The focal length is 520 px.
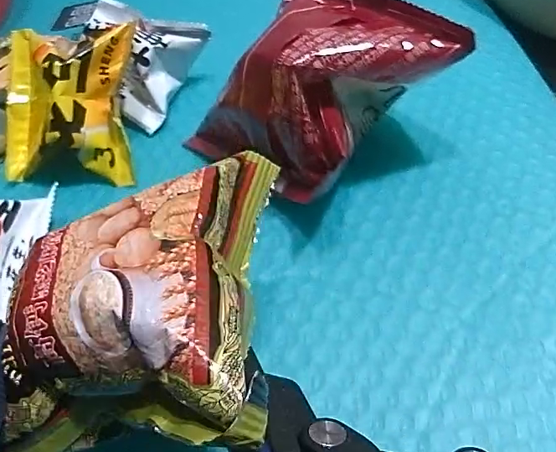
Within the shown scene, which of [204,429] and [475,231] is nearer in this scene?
[204,429]

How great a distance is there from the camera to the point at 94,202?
0.673 feet

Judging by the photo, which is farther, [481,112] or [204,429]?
[481,112]

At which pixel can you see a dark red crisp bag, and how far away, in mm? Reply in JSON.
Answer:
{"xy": [323, 78], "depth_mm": 163}

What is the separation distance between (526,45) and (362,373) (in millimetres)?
205

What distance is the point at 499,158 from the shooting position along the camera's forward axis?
19.6 centimetres

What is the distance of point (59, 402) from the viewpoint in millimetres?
105

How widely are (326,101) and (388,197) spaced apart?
0.148 feet

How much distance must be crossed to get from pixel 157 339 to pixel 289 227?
4.21 inches

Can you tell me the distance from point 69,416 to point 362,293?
0.328 ft

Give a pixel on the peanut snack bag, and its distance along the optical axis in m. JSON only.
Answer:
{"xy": [146, 296], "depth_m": 0.092}

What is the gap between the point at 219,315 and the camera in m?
0.09

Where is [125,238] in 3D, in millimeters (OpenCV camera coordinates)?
(-32, 3, 105)

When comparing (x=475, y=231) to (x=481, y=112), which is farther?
(x=481, y=112)

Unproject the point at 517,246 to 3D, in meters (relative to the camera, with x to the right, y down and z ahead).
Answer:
(0.088, 0.008, 0.172)

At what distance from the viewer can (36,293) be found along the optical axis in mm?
100

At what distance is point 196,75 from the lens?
25.6cm

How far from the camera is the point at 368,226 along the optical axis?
0.608 feet

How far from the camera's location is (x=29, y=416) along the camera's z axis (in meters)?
0.10
